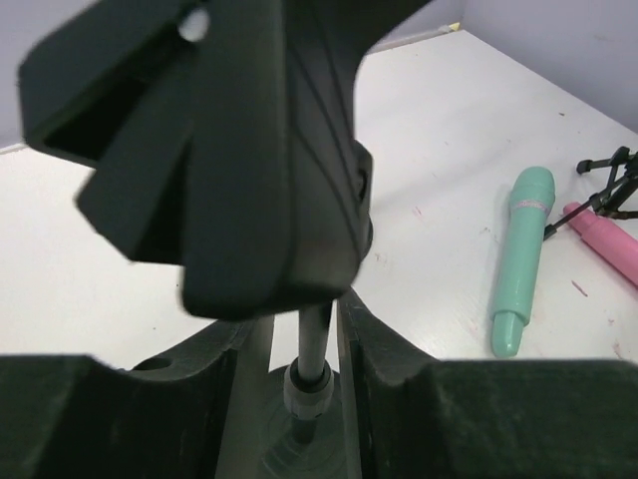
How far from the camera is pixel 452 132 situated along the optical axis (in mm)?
541

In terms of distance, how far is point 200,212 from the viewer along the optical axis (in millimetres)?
41

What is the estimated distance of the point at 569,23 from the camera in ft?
2.029

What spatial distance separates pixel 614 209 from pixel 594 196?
1.99 inches

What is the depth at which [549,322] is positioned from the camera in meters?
0.368

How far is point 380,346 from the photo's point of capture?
0.086 meters

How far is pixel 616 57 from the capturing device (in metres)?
0.586

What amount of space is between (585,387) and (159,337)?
0.351 m

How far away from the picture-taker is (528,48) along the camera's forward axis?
0.685 metres

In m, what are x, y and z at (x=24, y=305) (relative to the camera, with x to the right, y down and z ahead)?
(-0.266, 0.055, 0.346)

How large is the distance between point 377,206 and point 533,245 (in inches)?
6.53

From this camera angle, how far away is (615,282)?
1.315 ft

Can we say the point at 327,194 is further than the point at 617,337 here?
No

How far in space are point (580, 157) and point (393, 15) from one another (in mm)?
583

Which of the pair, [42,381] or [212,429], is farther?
[212,429]

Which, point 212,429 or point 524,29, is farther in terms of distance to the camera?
point 524,29

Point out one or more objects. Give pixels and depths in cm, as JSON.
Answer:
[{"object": "pink microphone", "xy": [608, 244], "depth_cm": 40.5}, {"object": "black round-base stand", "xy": [314, 344], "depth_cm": 14.6}, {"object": "mint-teal microphone", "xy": [523, 254], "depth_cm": 37.8}]

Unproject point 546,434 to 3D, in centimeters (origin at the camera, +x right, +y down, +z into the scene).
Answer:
(1.8, 1.5, 3.0)
